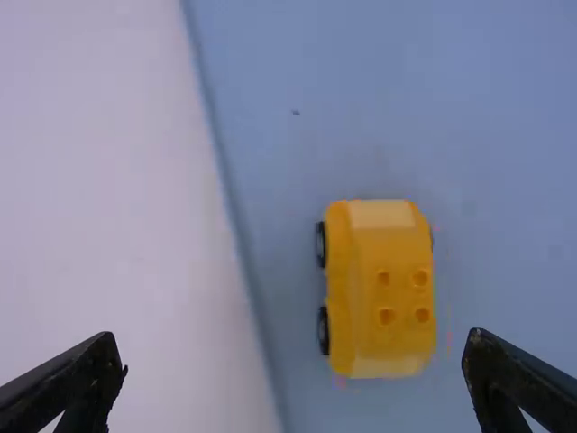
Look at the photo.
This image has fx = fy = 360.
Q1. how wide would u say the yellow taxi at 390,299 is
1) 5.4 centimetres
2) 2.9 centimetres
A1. 1

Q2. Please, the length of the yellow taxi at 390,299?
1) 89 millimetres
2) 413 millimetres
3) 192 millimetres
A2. 1

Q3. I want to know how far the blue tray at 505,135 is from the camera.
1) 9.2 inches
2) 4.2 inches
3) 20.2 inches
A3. 1

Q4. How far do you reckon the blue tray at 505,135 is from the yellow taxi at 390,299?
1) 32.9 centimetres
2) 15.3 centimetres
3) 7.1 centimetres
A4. 2

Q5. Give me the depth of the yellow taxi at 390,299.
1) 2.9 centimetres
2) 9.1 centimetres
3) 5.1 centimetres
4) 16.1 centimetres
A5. 4

